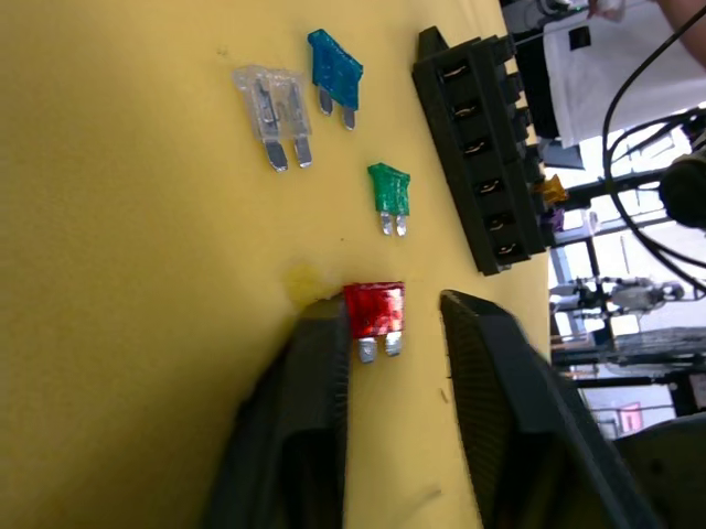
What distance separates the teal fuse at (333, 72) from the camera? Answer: The teal fuse at (333, 72) sits about 4.4 inches away.
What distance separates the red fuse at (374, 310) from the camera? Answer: The red fuse at (374, 310) sits about 4.1 inches away.
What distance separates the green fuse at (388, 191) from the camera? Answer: The green fuse at (388, 191) sits about 5.0 inches away.
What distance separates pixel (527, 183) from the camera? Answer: Pixel (527, 183) sits about 6.8 inches away.
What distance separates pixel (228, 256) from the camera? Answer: Pixel (228, 256) sits about 3.0 inches away.
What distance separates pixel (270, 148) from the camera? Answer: Pixel (270, 148) sits about 3.5 inches away.
